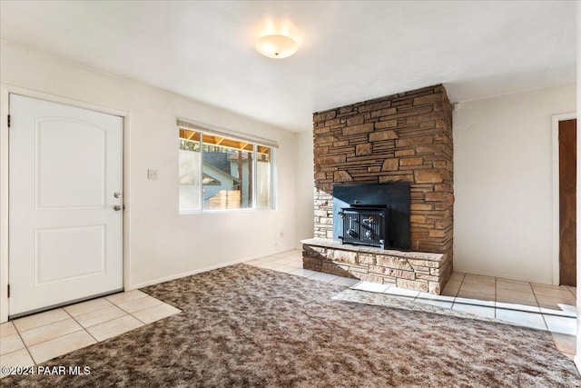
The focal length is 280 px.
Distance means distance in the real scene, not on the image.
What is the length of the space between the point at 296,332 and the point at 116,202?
2.38 metres

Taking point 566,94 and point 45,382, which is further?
point 566,94

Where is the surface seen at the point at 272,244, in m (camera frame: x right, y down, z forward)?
(-0.32, 0.93, 5.09)

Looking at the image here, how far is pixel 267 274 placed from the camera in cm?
373

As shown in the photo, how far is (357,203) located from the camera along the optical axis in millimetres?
3783

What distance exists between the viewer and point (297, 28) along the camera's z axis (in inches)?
84.7

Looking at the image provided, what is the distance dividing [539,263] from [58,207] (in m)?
5.32

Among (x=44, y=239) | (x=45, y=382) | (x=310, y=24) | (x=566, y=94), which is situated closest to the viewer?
(x=45, y=382)

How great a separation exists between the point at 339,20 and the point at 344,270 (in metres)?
2.81

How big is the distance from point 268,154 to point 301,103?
4.97 feet

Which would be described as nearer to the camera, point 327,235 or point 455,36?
point 455,36

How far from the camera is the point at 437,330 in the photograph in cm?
217

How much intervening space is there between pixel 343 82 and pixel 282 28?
122cm

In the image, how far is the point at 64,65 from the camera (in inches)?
105

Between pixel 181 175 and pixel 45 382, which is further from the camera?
pixel 181 175

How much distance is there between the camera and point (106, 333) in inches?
84.3

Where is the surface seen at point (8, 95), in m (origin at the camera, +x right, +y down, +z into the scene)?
(-2.43, -0.84, 2.39)

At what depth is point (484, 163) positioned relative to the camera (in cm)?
367

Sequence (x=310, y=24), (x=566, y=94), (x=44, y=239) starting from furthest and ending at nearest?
(x=566, y=94)
(x=44, y=239)
(x=310, y=24)

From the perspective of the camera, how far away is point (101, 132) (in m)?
2.93

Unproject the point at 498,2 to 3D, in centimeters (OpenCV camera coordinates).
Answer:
(141, -129, 187)

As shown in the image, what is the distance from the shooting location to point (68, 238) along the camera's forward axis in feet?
8.91

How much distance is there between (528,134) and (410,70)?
1865mm
